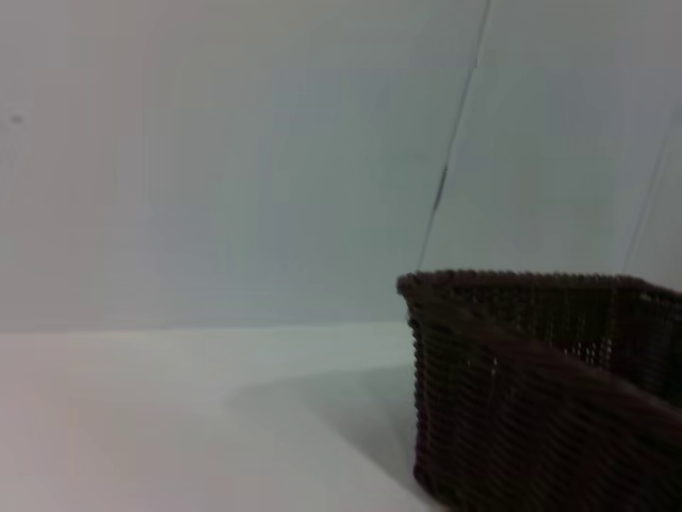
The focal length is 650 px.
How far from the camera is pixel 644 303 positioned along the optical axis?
1.873 ft

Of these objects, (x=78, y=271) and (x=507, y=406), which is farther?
(x=78, y=271)

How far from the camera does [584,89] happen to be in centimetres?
70.1

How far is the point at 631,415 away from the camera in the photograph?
0.320 metres

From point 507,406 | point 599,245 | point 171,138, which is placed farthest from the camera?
point 599,245

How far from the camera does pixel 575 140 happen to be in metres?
0.722

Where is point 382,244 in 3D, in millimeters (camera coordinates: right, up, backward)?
(49, 14, -654)

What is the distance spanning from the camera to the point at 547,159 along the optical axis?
71.3 centimetres

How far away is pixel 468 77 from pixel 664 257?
16.95 inches

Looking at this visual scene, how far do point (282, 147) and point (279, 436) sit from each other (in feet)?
0.810

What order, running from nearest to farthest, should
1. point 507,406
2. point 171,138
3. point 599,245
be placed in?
point 507,406 → point 171,138 → point 599,245

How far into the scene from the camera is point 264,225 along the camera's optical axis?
585mm

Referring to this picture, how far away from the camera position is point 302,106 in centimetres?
56.1

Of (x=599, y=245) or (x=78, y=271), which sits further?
(x=599, y=245)

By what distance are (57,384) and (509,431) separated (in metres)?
0.310

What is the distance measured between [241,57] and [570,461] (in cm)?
37.8

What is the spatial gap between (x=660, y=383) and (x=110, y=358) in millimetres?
462

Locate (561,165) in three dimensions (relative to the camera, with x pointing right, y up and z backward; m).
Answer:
(0.252, 0.104, -0.726)

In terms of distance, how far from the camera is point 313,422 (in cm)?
48.7

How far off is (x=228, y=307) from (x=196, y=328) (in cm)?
3.4

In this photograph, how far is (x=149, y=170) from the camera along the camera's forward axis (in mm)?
520

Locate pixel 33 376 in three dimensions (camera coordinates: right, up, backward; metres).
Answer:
(-0.215, -0.084, -0.469)

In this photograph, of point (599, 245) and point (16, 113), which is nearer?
point (16, 113)
